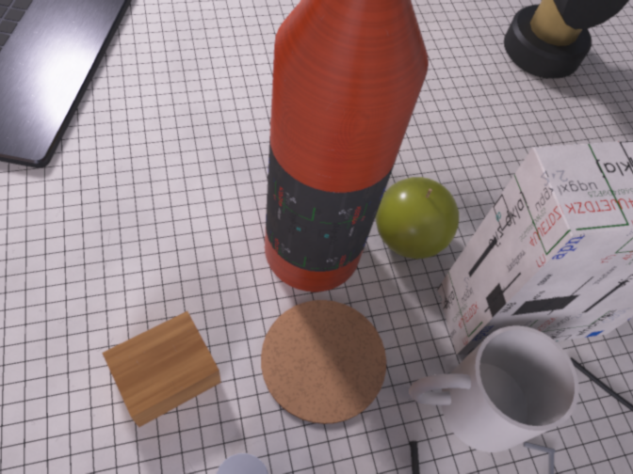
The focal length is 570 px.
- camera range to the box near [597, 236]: 317 millimeters
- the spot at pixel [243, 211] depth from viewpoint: 537 millimeters
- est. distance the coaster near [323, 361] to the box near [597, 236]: 236 millimeters
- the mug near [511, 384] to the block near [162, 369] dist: 281 millimeters
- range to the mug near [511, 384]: 475 millimeters
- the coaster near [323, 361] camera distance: 468 millimeters
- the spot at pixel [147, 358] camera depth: 425 millimeters
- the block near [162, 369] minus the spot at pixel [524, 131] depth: -202 millimeters
